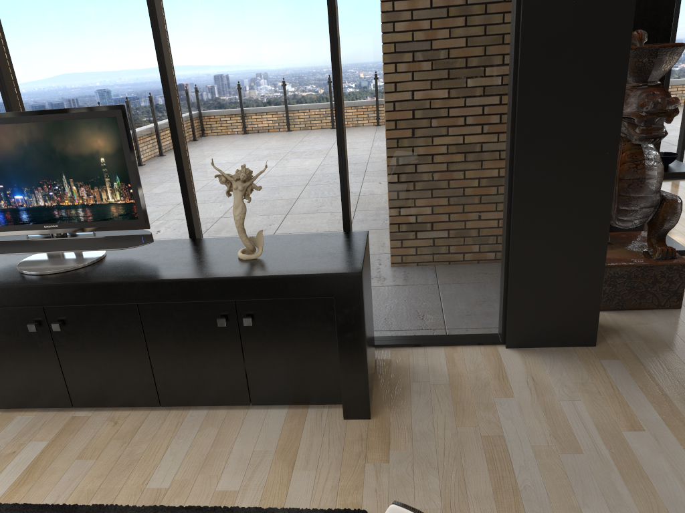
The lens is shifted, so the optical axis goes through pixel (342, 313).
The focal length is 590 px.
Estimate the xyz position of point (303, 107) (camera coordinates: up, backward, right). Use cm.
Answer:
(104, -298, -20)

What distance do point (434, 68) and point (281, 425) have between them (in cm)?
187

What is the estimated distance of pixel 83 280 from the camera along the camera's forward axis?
2.63 metres

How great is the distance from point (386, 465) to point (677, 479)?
1121mm

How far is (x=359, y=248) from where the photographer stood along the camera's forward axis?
9.10ft

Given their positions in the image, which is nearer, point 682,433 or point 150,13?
point 682,433

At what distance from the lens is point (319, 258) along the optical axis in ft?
8.79

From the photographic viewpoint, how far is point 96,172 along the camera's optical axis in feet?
8.90

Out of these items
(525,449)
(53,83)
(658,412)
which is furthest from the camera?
(53,83)

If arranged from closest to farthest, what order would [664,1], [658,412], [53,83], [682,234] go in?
1. [658,412]
2. [53,83]
3. [664,1]
4. [682,234]

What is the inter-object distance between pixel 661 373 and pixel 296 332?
6.07 ft

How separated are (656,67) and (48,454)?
3737 mm

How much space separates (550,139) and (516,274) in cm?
70

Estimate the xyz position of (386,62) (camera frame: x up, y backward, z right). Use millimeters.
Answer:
(1218, -2866, 216)

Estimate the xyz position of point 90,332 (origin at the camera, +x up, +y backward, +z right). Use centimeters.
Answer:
(-9, -281, -120)

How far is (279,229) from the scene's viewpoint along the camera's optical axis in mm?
3258

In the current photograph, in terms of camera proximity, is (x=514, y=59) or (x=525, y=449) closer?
(x=525, y=449)

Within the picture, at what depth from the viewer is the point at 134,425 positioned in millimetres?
2877

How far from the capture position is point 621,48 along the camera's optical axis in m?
2.67

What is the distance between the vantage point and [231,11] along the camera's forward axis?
2833 mm

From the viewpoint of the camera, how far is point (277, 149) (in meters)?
3.08

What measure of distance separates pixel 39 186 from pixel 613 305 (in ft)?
10.7

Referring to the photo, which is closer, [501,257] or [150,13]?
[150,13]
